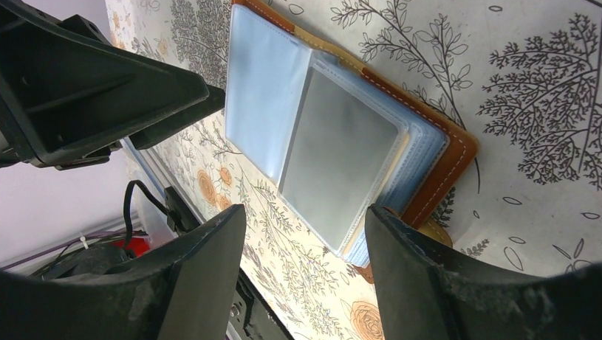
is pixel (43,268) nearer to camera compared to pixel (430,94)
Nope
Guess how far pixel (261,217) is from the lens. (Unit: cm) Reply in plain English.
Around 26.4 cm.
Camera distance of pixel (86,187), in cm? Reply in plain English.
Close to 58.5 cm.
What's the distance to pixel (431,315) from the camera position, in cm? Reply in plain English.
Roughly 6.9 cm from the viewpoint.
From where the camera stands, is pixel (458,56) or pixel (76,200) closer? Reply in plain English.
The closer one is pixel (458,56).
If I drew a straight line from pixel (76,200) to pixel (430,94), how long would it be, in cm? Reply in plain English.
About 66.3 cm.
